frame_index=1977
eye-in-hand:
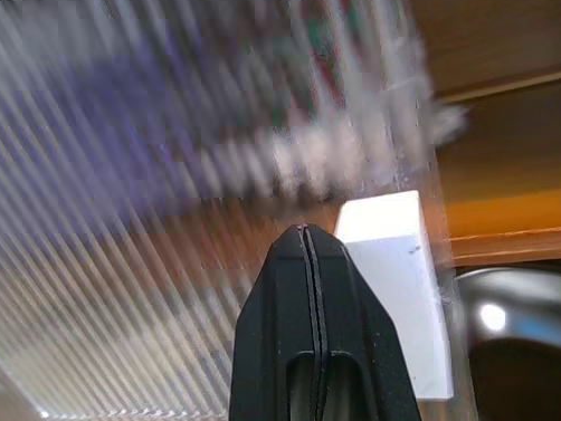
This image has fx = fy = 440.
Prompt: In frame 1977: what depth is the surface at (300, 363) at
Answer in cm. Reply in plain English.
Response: The depth is 7.0 centimeters.

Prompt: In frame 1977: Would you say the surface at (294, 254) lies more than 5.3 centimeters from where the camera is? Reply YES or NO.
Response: YES

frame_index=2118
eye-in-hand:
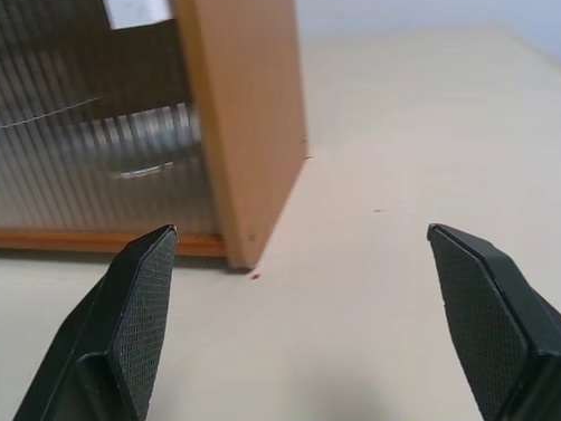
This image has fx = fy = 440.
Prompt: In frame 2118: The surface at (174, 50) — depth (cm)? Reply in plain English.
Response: 18.2 centimeters or so.

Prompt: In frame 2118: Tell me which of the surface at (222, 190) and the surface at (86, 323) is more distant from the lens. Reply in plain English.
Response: The surface at (222, 190).

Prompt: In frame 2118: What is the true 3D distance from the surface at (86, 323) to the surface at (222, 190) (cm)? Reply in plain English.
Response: About 13.9 centimeters apart.

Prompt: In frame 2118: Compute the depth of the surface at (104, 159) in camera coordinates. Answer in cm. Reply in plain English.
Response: It's roughly 22.2 centimeters from the lens.

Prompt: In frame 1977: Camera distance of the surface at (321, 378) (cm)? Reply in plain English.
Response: It's roughly 7.1 centimeters from the lens.

